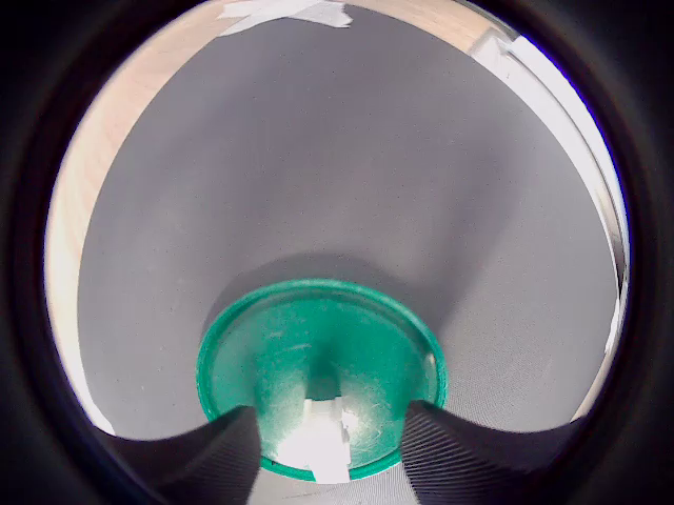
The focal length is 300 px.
1. What's the distance to the point at (353,172) from the camera position (cm)? No need to be exact.
The camera depth at the point at (353,172) is 9 cm.
2. The point at (472,159): more than 6 cm from the lens or not? True or false?
True.
3. What is the distance between the camera and the point at (433,210) (cm)? No need to be exact.
The picture puts the point at (433,210) at a depth of 9 cm.
4. Checking: how far is the point at (149,331) from my camera right now (cm)? No need to be exact.
The camera sees the point at (149,331) at a depth of 9 cm.
5. So how far away from us is the point at (222,83) in this picture (cm)? No need to be exact.
The range from the camera to the point at (222,83) is 8 cm.
